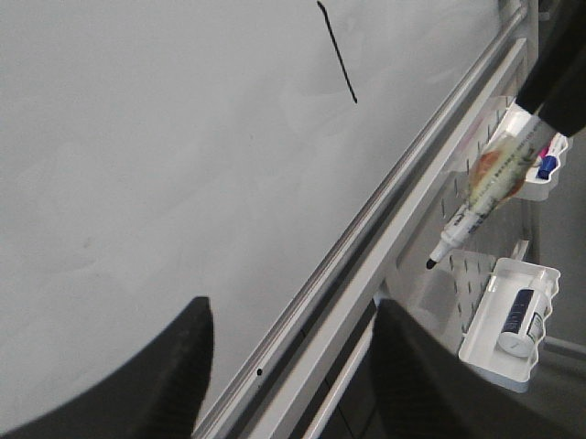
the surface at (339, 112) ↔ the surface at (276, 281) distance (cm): 11.8
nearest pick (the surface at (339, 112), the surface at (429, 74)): surface at (339, 112)
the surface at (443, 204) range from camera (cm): 47.9
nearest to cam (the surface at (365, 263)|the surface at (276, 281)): surface at (276, 281)
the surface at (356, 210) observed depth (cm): 33.5
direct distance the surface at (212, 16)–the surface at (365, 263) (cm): 22.4
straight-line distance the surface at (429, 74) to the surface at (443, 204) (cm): 13.9
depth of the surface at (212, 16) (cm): 20.6
